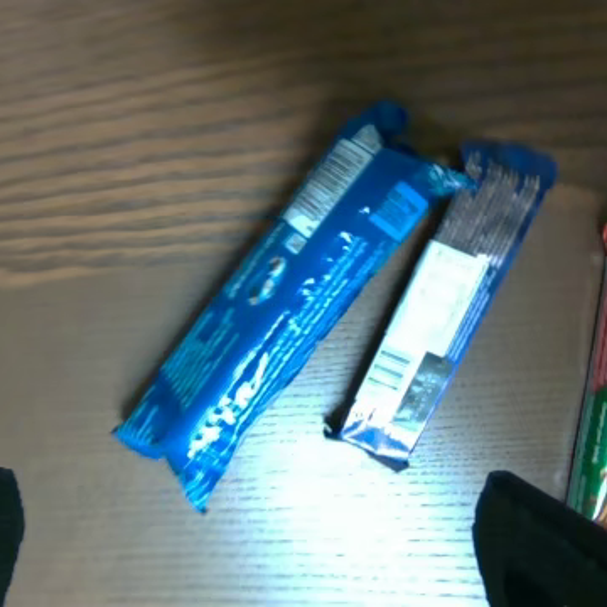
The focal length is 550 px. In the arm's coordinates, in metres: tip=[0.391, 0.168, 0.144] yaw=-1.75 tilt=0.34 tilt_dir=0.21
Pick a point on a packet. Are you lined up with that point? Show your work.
Packet: at (368, 193)
Spot straight below the gripper: (282, 349)
Gap right in the picture ≈ 0.030 m
Gap up in the picture ≈ 0.059 m
Picture right, in the arm's axes = (cos(yaw), sin(yaw)) = (cos(-1.75), sin(-1.75)) = (-0.178, -0.984)
Picture up, in the arm's axes = (-sin(yaw), cos(yaw)) = (0.984, -0.178)
Move = gap right * picture right + gap up * picture up = 0.030 * (-0.178, -0.984) + 0.059 * (0.984, -0.178) = (0.053, -0.040) m
Goal = tip + move = (0.391, 0.168) + (0.053, -0.040) = (0.444, 0.128) m
Distance to move = sqrt(0.053^2 + (-0.040)^2) = 0.066 m
Lined up (within 0.02 m)? 0.066 >= 0.02, so no
